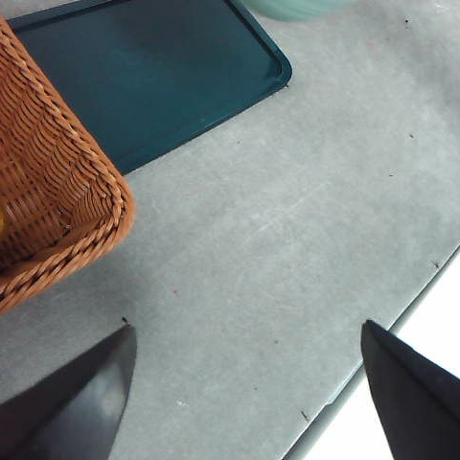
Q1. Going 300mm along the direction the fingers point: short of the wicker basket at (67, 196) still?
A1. no

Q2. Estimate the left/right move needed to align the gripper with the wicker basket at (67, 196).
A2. left by 132mm

